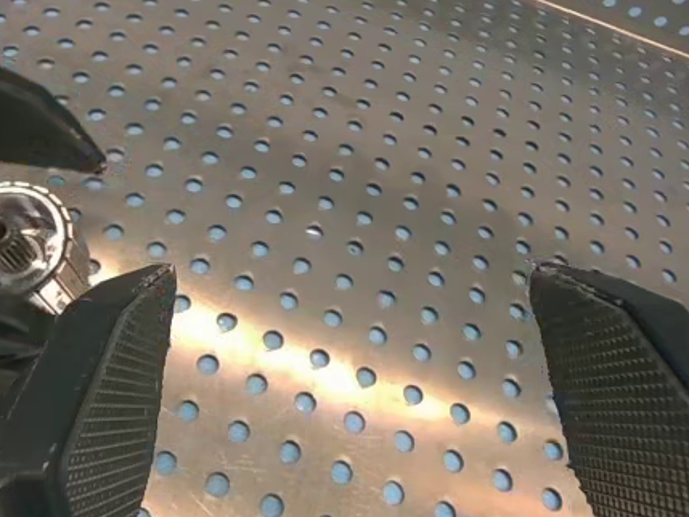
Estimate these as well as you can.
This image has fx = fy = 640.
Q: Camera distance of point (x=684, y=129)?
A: About 35.1 cm.
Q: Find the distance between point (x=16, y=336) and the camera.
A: About 13.0 cm.
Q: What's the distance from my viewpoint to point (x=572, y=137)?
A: About 31.4 cm.
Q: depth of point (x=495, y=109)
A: About 30.8 cm.
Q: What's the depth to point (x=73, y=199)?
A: About 20.9 cm.
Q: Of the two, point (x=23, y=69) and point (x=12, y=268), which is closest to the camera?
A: Point (x=12, y=268).
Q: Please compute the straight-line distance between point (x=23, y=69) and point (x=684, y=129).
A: About 32.9 cm.
